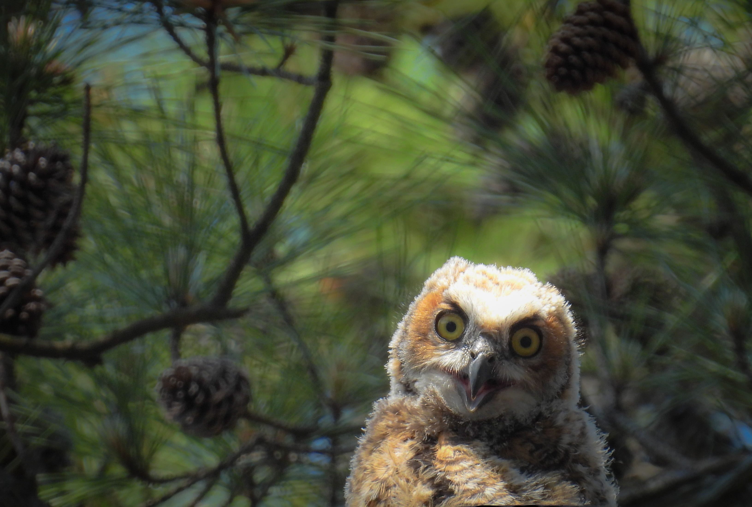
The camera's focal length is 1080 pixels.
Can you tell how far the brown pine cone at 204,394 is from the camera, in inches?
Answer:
34.9 inches
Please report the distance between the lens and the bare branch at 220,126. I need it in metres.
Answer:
0.818 metres
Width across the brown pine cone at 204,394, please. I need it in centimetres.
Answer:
6.5 centimetres
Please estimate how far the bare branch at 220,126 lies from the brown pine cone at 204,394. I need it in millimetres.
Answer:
223 millimetres
